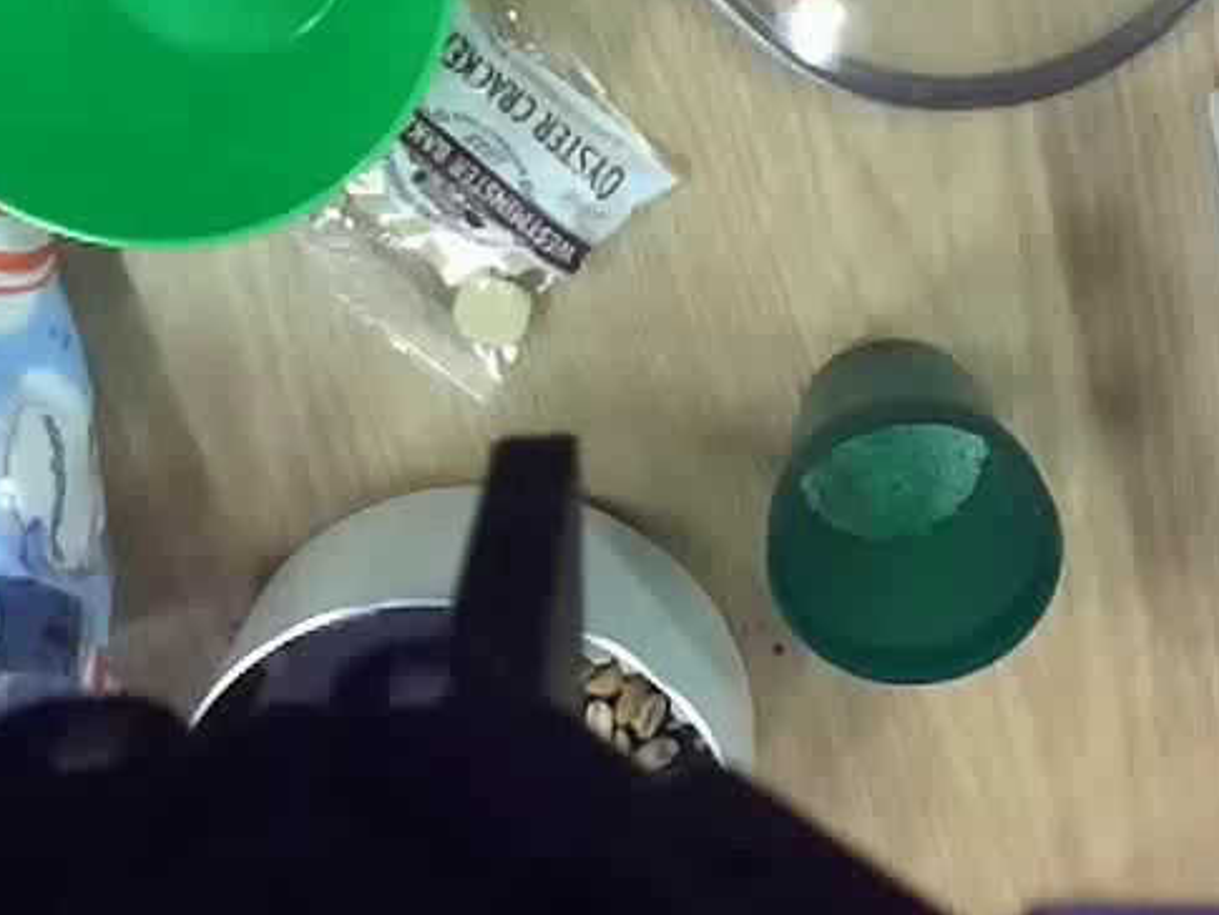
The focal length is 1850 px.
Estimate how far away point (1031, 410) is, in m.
0.554
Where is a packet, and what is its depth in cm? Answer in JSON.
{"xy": [511, 177], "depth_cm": 51.1}
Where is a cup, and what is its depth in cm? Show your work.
Pixel: (913, 534)
Endpoints: (913, 343), (913, 682)
Apparent size = 682 − 343 = 339 px
True size ≈ 9.5 cm
Depth = focal length × true size / apparent size = 1850 × 9.5 / 339 = 51.8 cm
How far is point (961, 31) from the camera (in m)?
0.512
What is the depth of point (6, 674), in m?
0.541
